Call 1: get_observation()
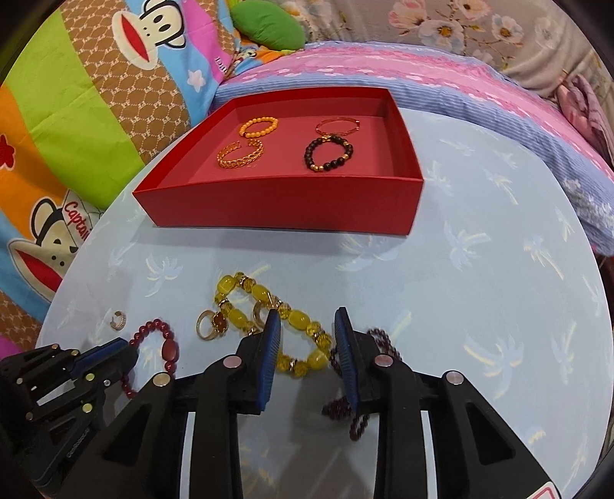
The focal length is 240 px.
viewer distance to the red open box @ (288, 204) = 15.8 cm.
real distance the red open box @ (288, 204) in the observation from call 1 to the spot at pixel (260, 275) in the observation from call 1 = 5.3 cm.
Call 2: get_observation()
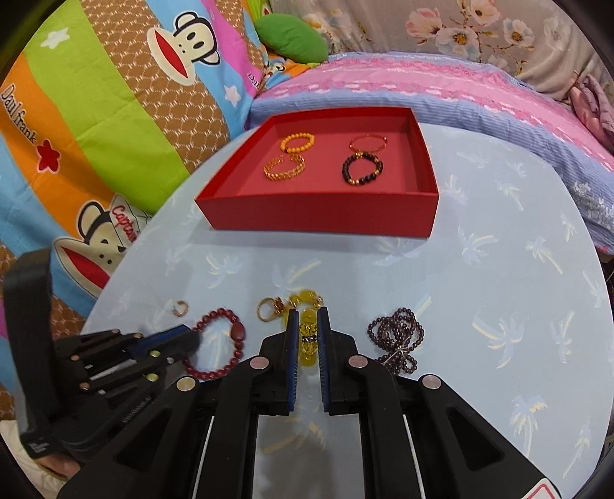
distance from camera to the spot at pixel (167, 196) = 37.4 cm.
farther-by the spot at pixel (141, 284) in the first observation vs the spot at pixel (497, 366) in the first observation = 7.3 cm.
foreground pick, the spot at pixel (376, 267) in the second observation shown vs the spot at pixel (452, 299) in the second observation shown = The spot at pixel (452, 299) in the second observation shown.
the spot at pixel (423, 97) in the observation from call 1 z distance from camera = 31.6 cm.
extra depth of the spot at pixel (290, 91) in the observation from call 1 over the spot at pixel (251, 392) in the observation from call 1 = 22.1 cm.
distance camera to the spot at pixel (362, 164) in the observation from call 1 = 22.3 cm.
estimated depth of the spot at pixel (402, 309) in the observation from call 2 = 16.7 cm.
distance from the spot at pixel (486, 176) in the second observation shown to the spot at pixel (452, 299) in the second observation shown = 20.0 cm.
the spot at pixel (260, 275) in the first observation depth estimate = 16.4 cm.
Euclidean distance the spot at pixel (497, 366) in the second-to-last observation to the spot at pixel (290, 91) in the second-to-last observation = 39.1 cm.
